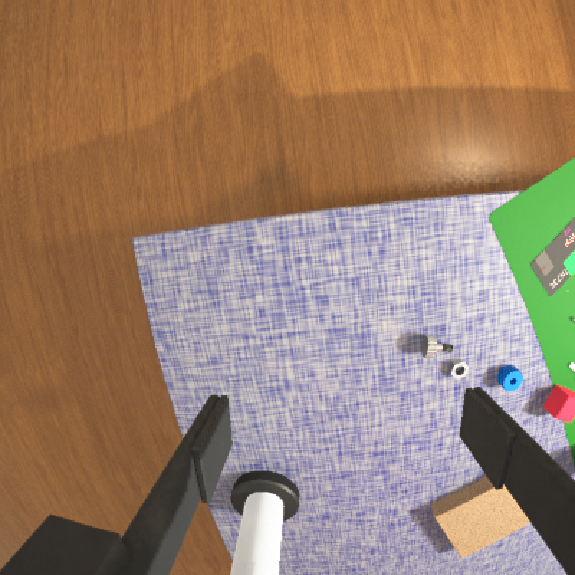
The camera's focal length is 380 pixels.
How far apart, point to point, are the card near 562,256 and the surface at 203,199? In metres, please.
Best guess: 0.912 m.
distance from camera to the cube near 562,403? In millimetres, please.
Around 371 mm.
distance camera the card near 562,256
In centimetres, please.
The camera is 35.7 cm from the card near 562,256.
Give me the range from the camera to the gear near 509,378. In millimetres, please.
381 mm, roughly.
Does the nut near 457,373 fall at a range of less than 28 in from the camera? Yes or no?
Yes
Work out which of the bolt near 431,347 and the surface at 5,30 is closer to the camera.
Pretty sure it's the bolt near 431,347.
